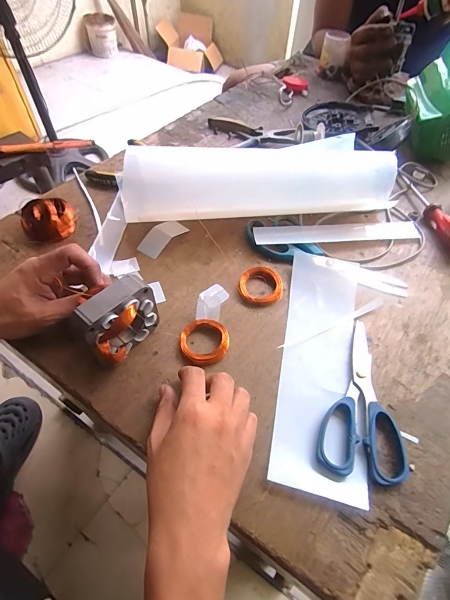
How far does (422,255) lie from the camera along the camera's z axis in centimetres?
47.7

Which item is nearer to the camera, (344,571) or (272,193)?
(344,571)

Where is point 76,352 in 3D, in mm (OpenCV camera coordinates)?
(-164, 59, 367)

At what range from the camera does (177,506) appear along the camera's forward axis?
22.5 centimetres

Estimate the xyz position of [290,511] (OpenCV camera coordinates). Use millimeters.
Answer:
(59, 189, 278)

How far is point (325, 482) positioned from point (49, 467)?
69.6 cm

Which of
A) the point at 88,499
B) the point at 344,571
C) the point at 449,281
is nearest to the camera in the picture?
the point at 344,571

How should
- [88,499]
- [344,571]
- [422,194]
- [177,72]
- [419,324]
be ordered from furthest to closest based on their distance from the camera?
[177,72], [88,499], [422,194], [419,324], [344,571]

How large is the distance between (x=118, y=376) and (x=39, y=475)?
0.567 m

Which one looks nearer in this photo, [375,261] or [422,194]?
[375,261]

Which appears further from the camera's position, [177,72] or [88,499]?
[177,72]

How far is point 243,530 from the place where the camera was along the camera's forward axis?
0.884 ft

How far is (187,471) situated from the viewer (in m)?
0.235

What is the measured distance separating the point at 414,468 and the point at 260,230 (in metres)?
0.337

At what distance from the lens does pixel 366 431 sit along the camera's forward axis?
1.026ft

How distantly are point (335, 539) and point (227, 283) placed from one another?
29.8cm

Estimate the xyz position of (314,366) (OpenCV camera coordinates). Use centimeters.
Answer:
(10.2, 7.6, 36.4)

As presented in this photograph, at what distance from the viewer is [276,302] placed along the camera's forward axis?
416 mm

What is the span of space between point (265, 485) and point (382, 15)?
36.06 inches

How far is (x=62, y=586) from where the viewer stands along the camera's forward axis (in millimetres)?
607

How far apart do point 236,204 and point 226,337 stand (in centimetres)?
19.5

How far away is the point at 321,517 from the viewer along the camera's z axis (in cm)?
27.5

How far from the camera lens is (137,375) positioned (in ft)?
1.163
